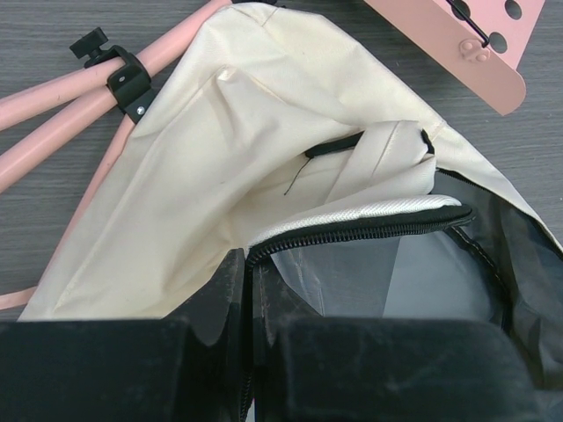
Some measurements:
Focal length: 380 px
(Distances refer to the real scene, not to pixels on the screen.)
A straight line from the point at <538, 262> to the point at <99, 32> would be 367 millimeters long.
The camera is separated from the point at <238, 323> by 95 millimeters.
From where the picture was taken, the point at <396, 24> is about 289 millimeters away.
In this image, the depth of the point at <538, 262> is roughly 311 millimeters.
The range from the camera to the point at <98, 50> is 252 millimeters.
